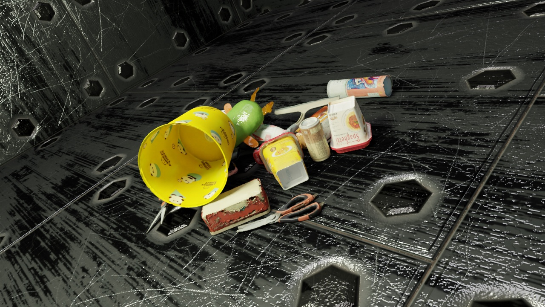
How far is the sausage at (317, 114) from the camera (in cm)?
131.8
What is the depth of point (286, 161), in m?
1.005
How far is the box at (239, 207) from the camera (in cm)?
100.5
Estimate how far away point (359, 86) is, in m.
1.288
